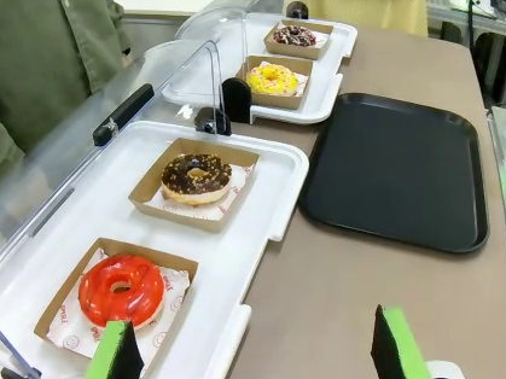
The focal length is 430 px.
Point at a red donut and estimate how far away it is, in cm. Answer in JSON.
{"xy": [121, 289], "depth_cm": 44.9}
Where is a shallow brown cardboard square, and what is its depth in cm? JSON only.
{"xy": [234, 156], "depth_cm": 62.2}
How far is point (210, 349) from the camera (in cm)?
42.3
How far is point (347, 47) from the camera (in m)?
0.90
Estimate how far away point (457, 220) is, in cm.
53.4
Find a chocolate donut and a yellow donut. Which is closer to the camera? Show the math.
Chocolate donut: pixel (196, 179), depth ≈ 57.4 cm
Yellow donut: pixel (274, 80), depth ≈ 77.1 cm
Depths: 57.4 < 77.1
Answer: chocolate donut
